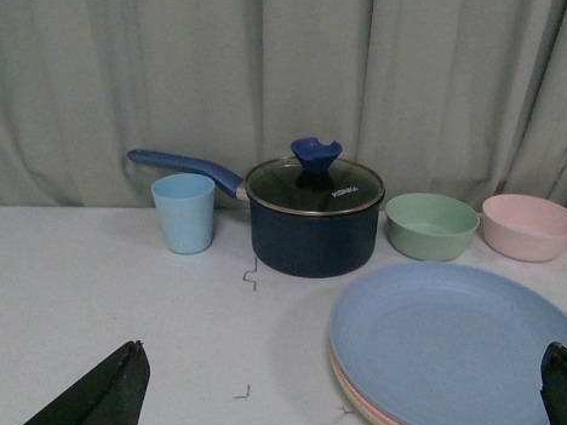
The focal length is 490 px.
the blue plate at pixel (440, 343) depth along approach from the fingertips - 275 millimeters.
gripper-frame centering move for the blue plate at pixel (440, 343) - 135 millimeters to the right; 243 millimeters down.
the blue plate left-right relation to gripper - Right.
